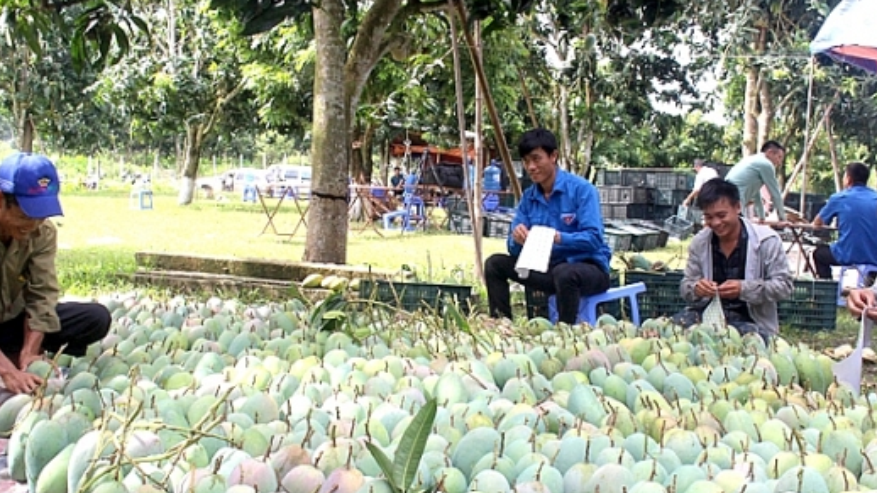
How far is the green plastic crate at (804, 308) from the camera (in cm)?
530.5
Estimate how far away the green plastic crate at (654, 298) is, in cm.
503.1
